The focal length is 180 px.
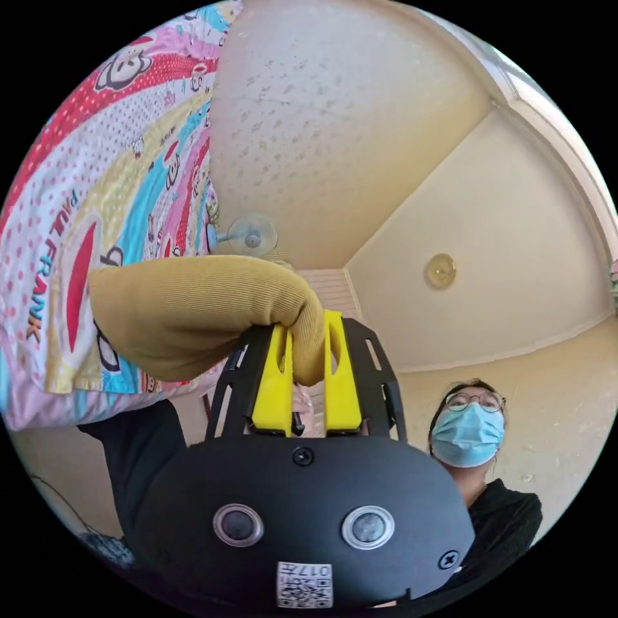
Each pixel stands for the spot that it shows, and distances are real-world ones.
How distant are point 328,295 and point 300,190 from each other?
208.6cm

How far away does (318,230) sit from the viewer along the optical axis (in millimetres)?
2439

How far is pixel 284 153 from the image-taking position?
123.6 cm

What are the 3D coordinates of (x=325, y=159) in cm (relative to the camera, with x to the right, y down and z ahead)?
(13.6, -151.3, 137.6)

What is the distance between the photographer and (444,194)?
153.7 cm

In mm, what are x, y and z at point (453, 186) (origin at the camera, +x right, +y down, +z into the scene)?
(1665, -1522, 1398)

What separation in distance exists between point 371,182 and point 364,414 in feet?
7.864

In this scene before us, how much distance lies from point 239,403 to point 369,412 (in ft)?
0.174

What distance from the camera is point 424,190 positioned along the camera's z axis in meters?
1.749

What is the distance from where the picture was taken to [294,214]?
2043mm

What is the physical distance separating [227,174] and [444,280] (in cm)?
265.8

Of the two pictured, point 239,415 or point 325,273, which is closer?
point 239,415

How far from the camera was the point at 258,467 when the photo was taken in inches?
1.66

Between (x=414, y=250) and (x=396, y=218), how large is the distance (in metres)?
0.562

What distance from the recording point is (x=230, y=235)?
5.278 feet

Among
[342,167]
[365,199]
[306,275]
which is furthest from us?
[306,275]

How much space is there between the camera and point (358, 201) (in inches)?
79.12

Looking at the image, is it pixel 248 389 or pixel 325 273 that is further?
pixel 325 273

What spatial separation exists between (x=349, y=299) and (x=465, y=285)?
7.342 ft

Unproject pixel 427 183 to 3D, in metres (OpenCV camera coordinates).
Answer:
(1.487, -1.701, 1.664)

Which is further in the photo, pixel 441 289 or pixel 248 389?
pixel 441 289

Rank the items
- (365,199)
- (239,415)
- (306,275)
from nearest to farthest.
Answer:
(239,415) < (365,199) < (306,275)

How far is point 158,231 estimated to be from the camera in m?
0.417
